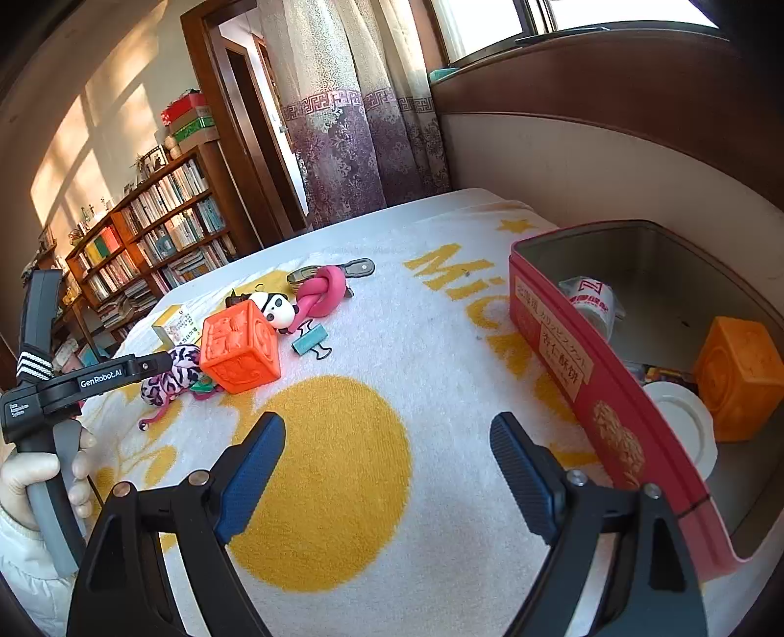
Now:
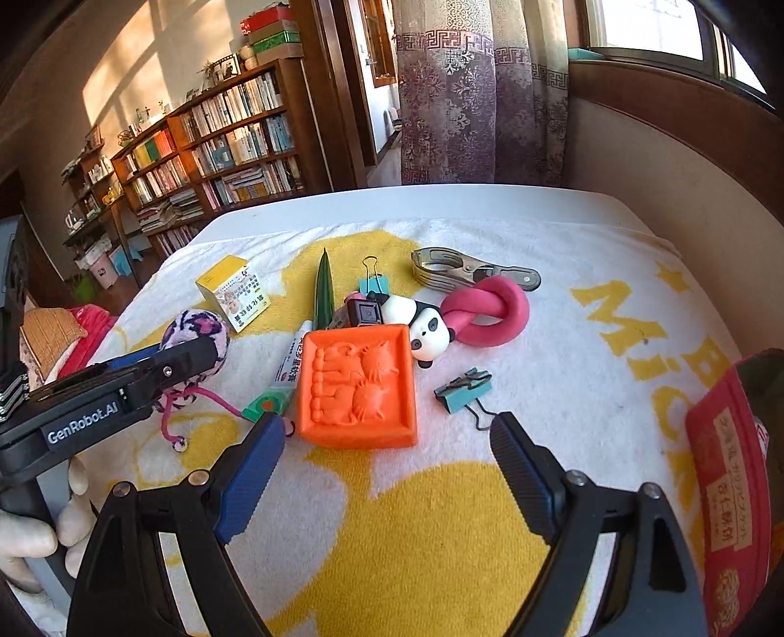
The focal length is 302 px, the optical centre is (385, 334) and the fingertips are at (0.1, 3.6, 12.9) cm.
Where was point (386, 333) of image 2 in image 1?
[241, 306]
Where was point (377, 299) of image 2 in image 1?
[244, 296]
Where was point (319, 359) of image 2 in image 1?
[210, 329]
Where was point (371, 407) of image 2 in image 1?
[234, 343]
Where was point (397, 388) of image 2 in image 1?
[246, 330]
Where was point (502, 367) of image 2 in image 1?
[339, 323]
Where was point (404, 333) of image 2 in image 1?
[250, 304]
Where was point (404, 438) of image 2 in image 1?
[260, 364]
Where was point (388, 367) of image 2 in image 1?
[242, 322]
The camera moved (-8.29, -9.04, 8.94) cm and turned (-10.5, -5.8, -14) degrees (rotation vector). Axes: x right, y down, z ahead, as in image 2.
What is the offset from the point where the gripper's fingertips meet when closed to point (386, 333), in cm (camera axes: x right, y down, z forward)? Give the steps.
Same point in image 1: (241, 306)
Lens distortion: small
Corrected for the turn = (241, 306) rotated by (10.5, 5.8, 14) degrees = (289, 220)
Disparity in y = 220 - 333 = -113 px
Pixels from centre = 220 - 334 = -114 px
Depth = (focal length * move down - pixels from centre * move ahead) / disparity = (302 * (-9.04) - (-114) * 8.94) / (-113) = (-2730.08 - (-1019.16)) / (-113) = -1710.92 / (-113) = 15.1 cm
Right of the camera = (x - centre x) * depth / focal length = (386 - 385) * 15.1 / 302 = 0.0 cm
Down from the camera = (y - centre y) * depth / focal length = (333 - 334) * 15.1 / 302 = 0.0 cm
Offset = (right, down, depth) - fingertips = (0.0, 0.0, 15.1) - (0.1, 3.6, 12.9) = (-0.1, -3.6, 2.2) cm
Between the fingers? no
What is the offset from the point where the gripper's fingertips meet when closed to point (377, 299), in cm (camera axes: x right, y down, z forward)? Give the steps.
Same point in image 1: (244, 296)
Lens distortion: too large to triangulate
Depth by eye ~ 16.8 cm
Right of the camera = (x - centre x) * depth / focal length = (377 - 385) * 16.8 / 302 = -0.4 cm
Down from the camera = (y - centre y) * depth / focal length = (299 - 334) * 16.8 / 302 = -1.9 cm
Offset = (right, down, depth) - fingertips = (-0.4, -1.9, 16.8) - (0.1, 3.6, 12.9) = (-0.5, -5.5, 3.9) cm
Between the fingers? no
